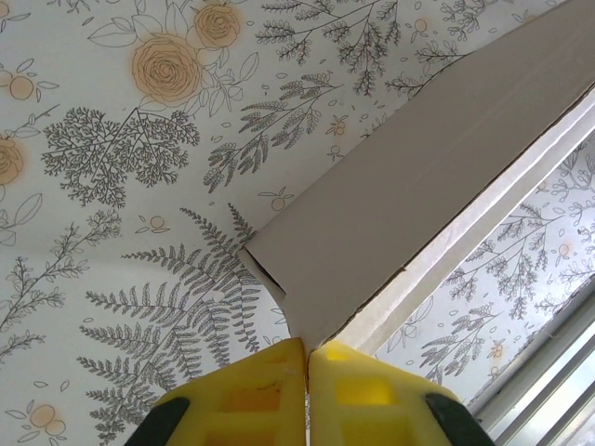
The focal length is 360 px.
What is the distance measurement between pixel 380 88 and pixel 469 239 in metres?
0.157

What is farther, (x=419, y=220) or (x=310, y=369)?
(x=419, y=220)

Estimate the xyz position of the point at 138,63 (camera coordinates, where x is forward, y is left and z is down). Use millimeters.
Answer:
(211, 95, -94)

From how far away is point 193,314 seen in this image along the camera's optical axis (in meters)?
0.220

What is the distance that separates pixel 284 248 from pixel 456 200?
88 mm

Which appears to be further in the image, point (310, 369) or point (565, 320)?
point (565, 320)

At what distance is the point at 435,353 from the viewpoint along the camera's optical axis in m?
0.258

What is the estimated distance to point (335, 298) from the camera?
11.0 cm

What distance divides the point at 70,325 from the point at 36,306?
21mm

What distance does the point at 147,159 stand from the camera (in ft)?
0.698

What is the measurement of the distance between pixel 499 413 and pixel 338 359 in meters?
0.263

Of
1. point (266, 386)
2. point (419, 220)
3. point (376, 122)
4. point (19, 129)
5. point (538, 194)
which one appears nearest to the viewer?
point (266, 386)

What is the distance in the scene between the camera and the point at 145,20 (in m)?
0.211

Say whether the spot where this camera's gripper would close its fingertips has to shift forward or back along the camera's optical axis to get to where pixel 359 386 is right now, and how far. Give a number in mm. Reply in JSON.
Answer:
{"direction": "back", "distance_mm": 22}

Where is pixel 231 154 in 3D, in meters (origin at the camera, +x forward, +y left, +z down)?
(0.224, 0.042, -0.043)

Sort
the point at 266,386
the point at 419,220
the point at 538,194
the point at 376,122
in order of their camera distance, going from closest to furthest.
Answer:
the point at 266,386 < the point at 419,220 < the point at 376,122 < the point at 538,194

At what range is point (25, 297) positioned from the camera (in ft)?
0.656

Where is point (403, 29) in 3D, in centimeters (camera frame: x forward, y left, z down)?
(24.7, -7.1, -13.4)

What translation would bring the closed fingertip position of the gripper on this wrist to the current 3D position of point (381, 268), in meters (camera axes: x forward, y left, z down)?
(0.014, -0.022, -0.021)

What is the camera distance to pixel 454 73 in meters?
0.228

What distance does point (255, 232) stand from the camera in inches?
8.97

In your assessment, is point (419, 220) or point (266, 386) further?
point (419, 220)

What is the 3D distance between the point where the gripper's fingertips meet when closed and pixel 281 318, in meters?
0.142

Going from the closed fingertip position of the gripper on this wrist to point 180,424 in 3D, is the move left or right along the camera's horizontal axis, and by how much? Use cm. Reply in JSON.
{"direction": "left", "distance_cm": 2.1}

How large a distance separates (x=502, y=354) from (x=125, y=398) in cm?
26.2

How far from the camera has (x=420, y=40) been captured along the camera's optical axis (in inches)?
9.86

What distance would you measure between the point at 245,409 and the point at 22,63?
227mm
